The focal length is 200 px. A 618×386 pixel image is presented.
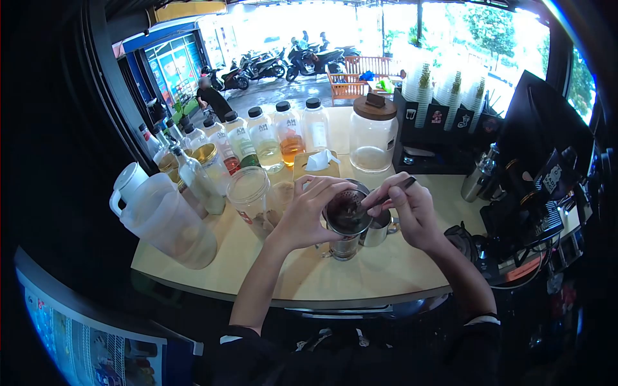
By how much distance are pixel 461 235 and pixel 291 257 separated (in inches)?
18.34

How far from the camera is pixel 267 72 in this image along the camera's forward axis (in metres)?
5.23

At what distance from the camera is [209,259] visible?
0.48 m

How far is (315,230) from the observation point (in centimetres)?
29.0

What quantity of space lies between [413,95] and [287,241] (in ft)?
1.63

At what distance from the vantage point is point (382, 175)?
60.8cm

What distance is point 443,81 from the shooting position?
40.5 cm

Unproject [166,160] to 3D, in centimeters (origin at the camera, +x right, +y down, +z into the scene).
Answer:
(-55.1, -14.4, 58.1)

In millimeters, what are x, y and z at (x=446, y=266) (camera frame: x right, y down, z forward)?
(195, 98, 229)

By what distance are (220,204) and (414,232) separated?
0.56 meters

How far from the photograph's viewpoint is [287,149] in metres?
0.65

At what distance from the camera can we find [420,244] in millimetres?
221

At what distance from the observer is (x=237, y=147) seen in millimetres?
637

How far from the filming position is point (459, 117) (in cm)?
43.2

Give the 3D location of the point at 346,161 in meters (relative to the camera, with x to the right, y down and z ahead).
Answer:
(0.113, -0.127, 0.661)

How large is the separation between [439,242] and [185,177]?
1.916 feet
